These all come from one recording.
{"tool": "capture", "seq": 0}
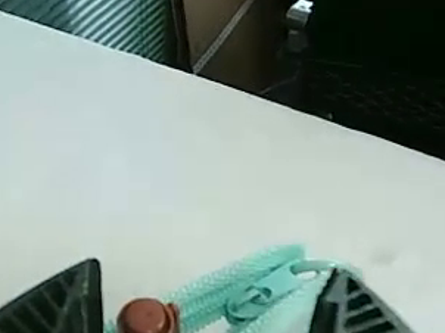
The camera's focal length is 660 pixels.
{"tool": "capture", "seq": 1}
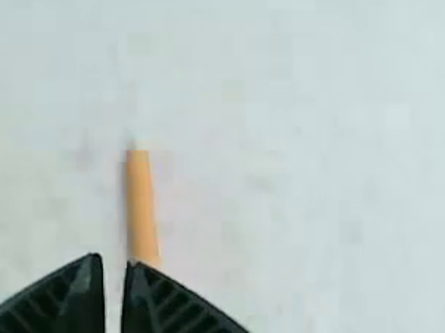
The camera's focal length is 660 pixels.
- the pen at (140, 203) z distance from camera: 31.3 centimetres.
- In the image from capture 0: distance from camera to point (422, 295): 43.8 centimetres.
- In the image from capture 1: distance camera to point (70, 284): 11.7 centimetres.
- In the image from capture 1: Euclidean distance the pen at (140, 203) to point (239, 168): 5.4 centimetres.
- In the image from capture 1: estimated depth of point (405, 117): 35.7 centimetres.
